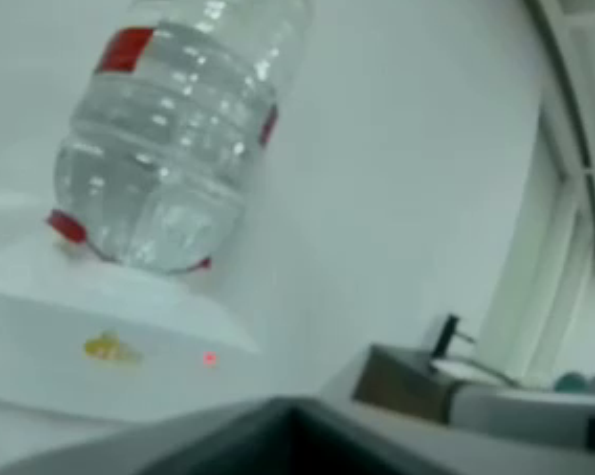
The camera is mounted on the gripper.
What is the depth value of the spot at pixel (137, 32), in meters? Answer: 0.270
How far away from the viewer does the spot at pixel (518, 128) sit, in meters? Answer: 1.377
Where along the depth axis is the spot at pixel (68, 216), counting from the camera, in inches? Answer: 10.7
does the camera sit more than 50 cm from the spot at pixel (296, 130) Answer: Yep
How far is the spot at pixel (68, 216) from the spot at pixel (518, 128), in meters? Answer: 1.822
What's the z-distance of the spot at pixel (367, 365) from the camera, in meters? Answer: 0.971
